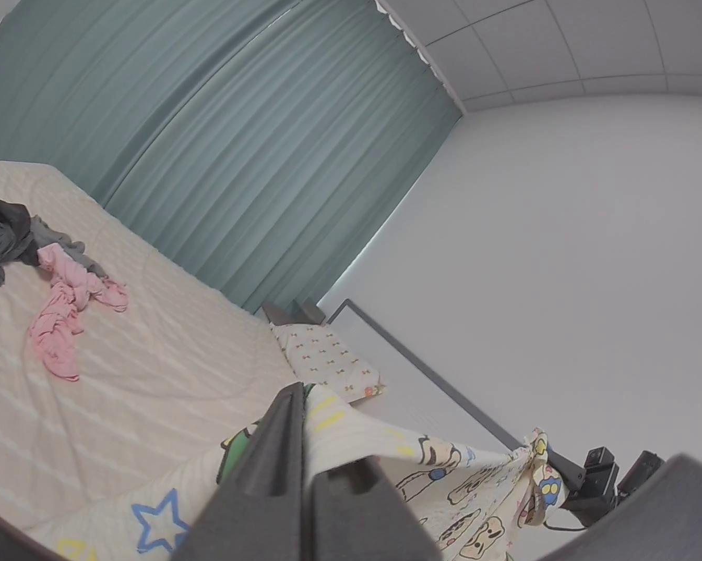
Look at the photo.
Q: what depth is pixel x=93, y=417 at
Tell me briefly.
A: The depth is 0.34 m.
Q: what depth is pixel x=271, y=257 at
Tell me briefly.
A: The depth is 1.85 m.
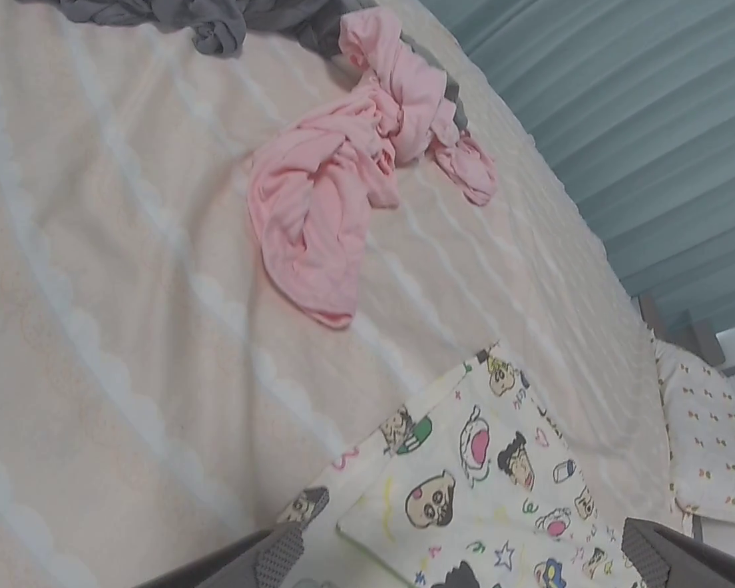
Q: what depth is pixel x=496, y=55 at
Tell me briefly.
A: The depth is 1.16 m.
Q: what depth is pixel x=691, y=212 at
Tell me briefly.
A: The depth is 0.98 m.
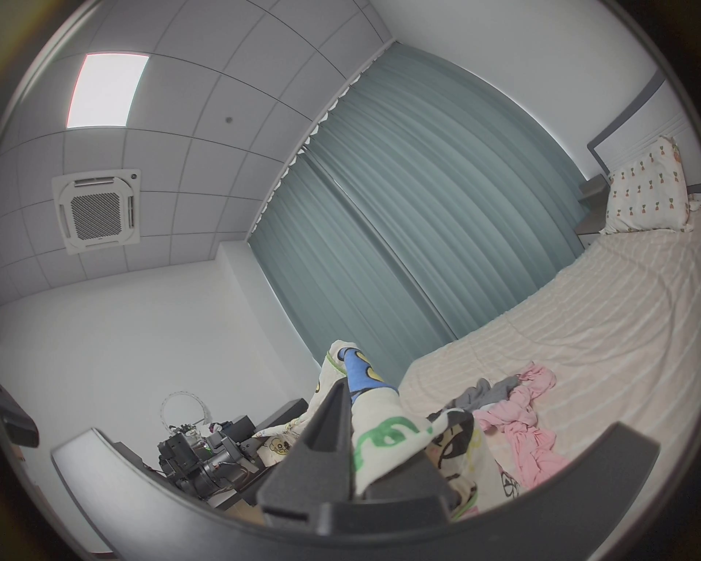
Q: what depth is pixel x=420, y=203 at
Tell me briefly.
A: The depth is 1.41 m.
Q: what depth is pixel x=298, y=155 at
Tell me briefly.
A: The depth is 1.97 m.
